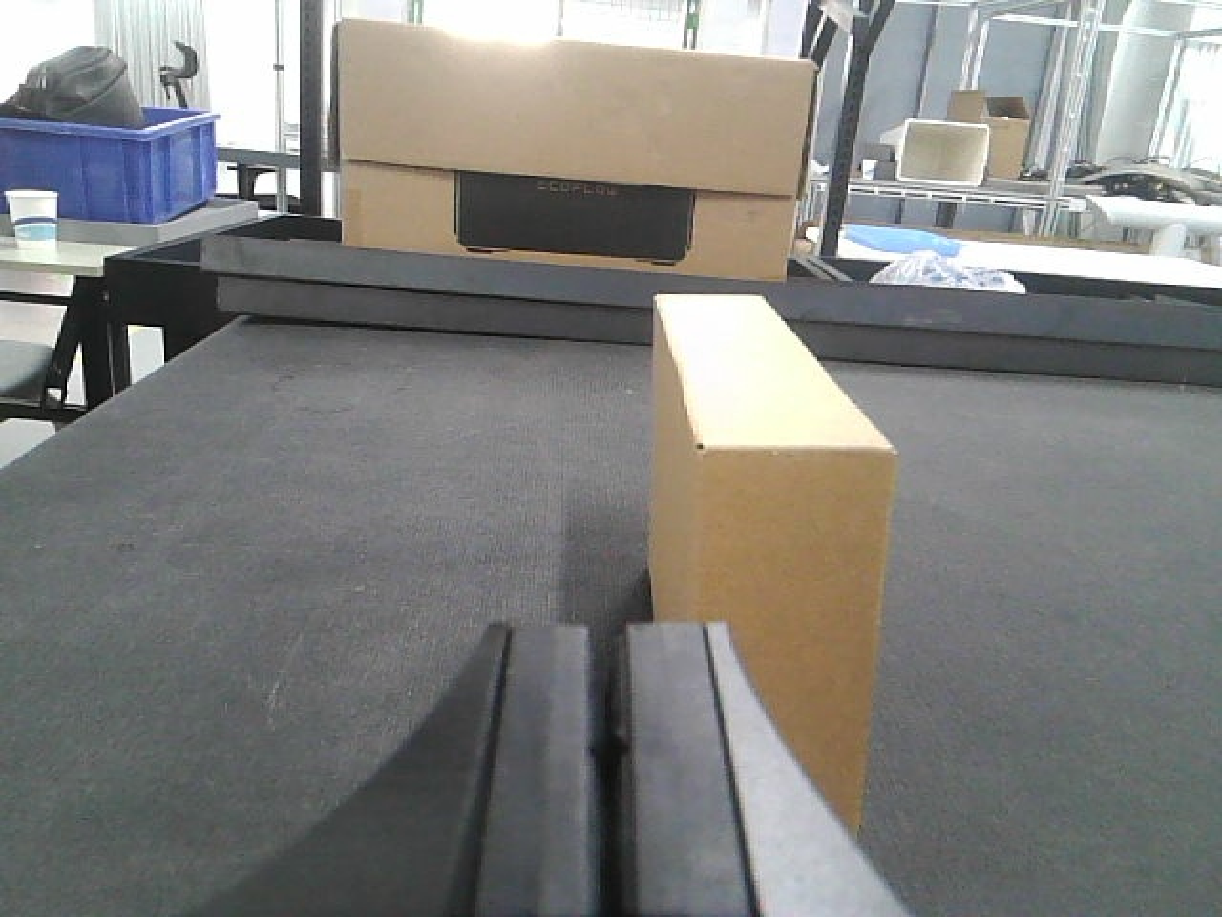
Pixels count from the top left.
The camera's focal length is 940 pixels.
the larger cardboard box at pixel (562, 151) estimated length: 0.47 metres
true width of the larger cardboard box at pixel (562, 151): 0.21 metres
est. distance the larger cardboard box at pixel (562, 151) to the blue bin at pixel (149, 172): 0.95 metres
